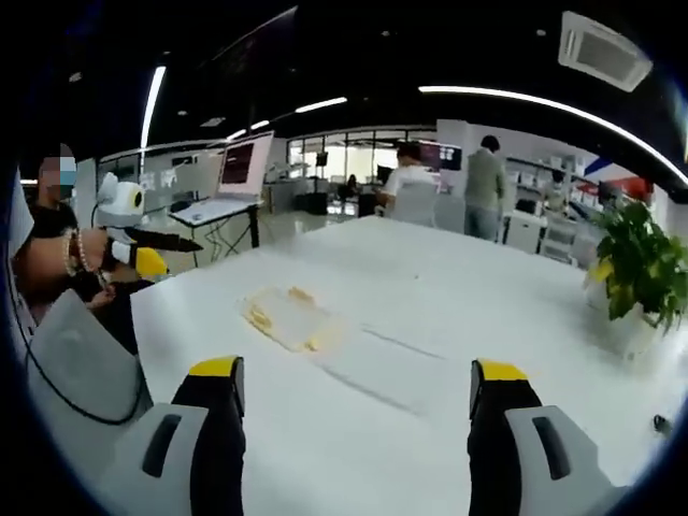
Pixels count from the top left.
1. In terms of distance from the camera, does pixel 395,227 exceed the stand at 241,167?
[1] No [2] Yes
2
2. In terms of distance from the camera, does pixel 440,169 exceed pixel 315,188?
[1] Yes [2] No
2
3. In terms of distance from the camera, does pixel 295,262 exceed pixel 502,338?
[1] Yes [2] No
1
